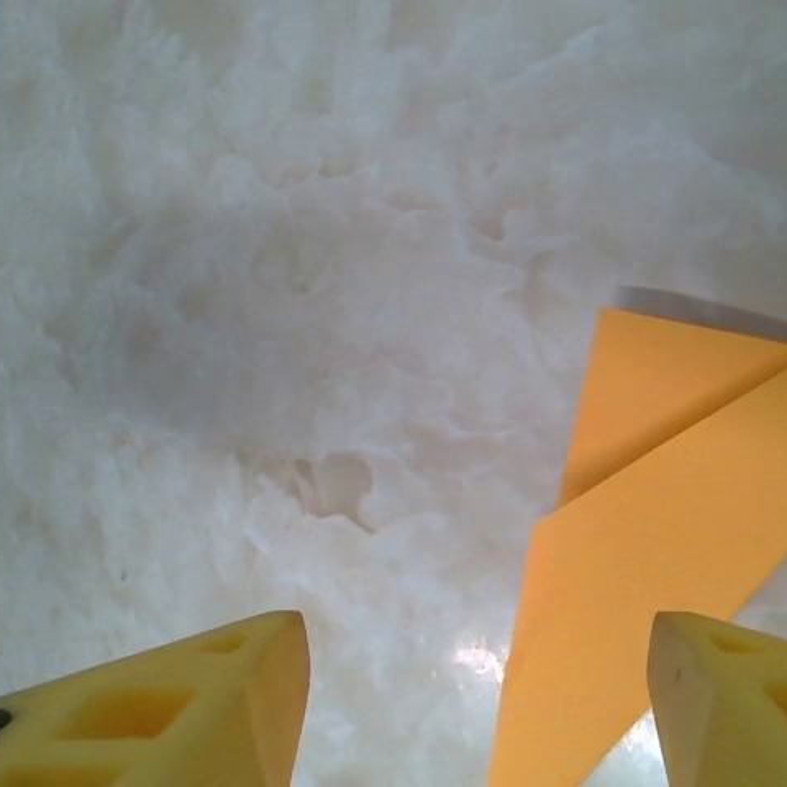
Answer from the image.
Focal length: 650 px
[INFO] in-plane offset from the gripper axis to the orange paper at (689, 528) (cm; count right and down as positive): (+5.2, +2.5)
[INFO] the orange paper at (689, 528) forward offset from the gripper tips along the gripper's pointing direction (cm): 6.0
